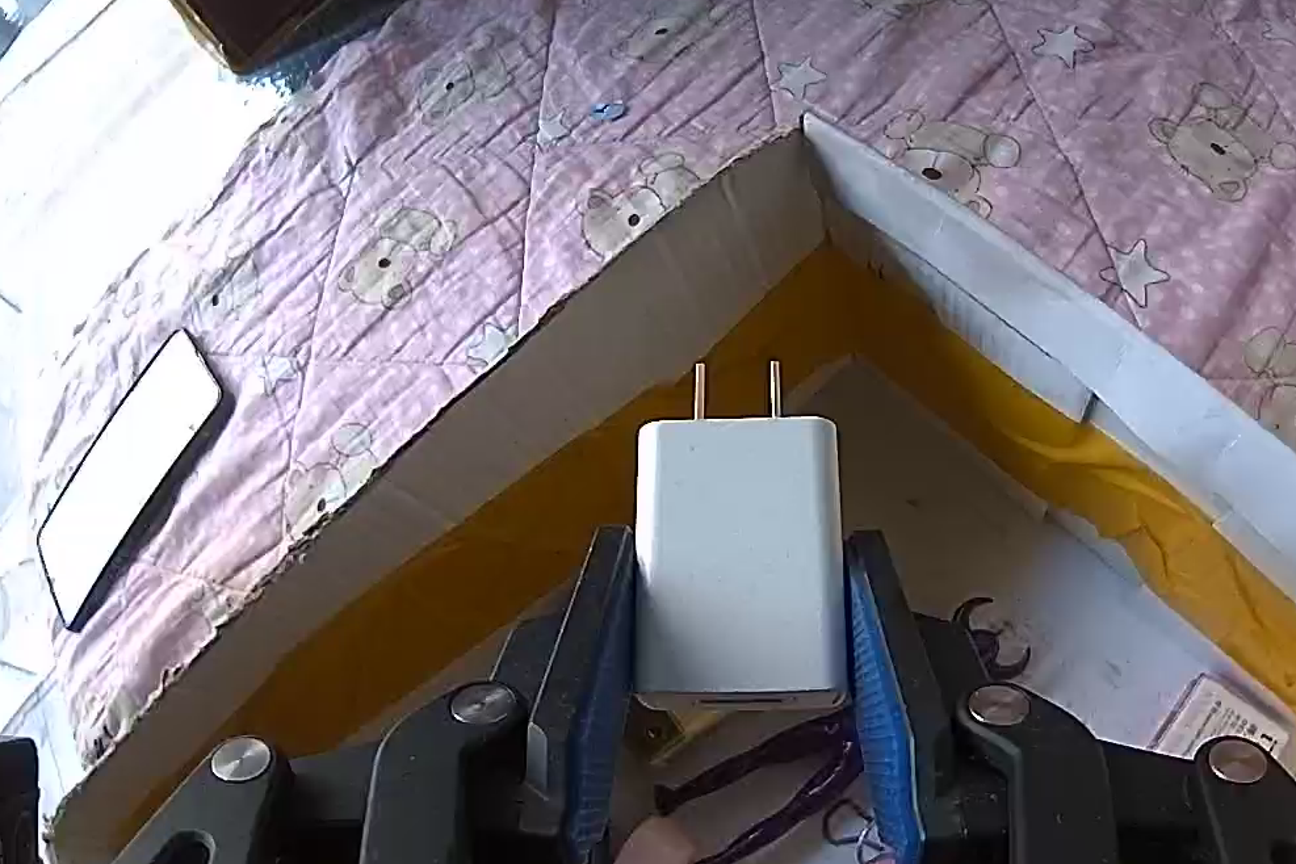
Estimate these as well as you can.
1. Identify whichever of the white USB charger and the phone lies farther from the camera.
the phone
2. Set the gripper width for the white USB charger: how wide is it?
1.2 inches
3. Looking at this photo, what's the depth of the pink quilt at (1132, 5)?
13.7 inches
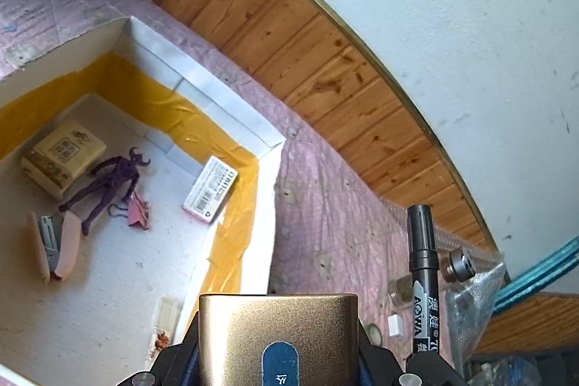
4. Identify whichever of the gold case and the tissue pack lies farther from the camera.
the tissue pack
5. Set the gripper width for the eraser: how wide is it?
1.6 inches
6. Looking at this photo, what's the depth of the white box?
12.2 inches
